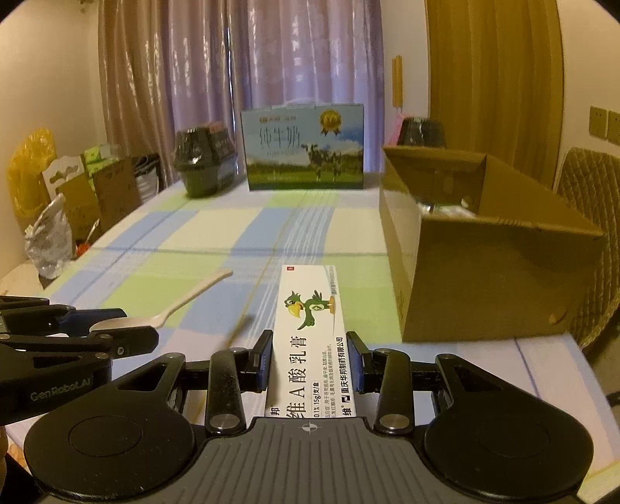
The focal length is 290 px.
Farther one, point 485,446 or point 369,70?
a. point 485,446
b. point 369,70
b

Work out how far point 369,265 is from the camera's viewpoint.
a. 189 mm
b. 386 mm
b

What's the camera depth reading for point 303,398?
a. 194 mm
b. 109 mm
b

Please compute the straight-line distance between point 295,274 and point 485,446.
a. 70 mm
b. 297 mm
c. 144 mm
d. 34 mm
c

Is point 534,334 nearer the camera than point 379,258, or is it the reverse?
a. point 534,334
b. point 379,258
a

